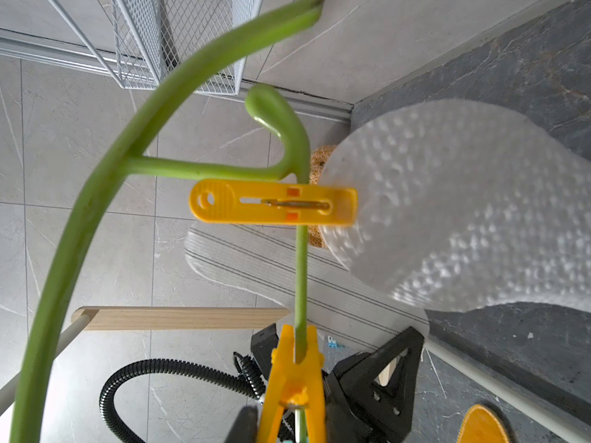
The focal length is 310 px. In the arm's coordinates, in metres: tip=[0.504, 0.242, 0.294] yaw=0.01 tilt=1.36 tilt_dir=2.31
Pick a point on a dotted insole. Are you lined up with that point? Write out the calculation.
Dotted insole: pixel (513, 218)
Where the gripper would land if lowered vertically: (306, 420)
Gap right in the image ≈ 0.019 m
Gap up in the image ≈ 0.069 m
Image right, in the arm's axes = (cos(yaw), sin(yaw)) = (cos(0.01), sin(0.01)) = (1.000, 0.010)
Image up, in the arm's axes = (-sin(yaw), cos(yaw)) = (-0.010, 1.000)
Move = gap right × image right + gap up × image up = 0.019 × (1.000, 0.010) + 0.069 × (-0.010, 1.000) = (0.018, 0.069) m
Target = tip + move = (0.504, 0.242) + (0.018, 0.069) = (0.522, 0.311) m
Length of the move = √(0.018² + 0.069²) = 0.071 m
Lined up (within 0.02 m)? 0.071 ≥ 0.02, so no
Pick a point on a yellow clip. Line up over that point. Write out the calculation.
Yellow clip: pixel (290, 398)
Where the gripper would land if lowered vertically: (306, 420)
Gap right in the image ≈ -0.003 m
Gap up in the image ≈ 0.006 m
Image right, in the arm's axes = (cos(yaw), sin(yaw)) = (cos(0.01), sin(0.01)) = (1.000, 0.010)
Image up, in the arm's axes = (-sin(yaw), cos(yaw)) = (-0.010, 1.000)
Move = gap right × image right + gap up × image up = -0.003 × (1.000, 0.010) + 0.006 × (-0.010, 1.000) = (-0.003, 0.006) m
Target = tip + move = (0.504, 0.242) + (-0.003, 0.006) = (0.501, 0.248) m
Length of the move = √((-0.003)² + 0.006²) = 0.007 m
Lined up to begin with (within 0.02 m)? 0.007 < 0.02, so yes
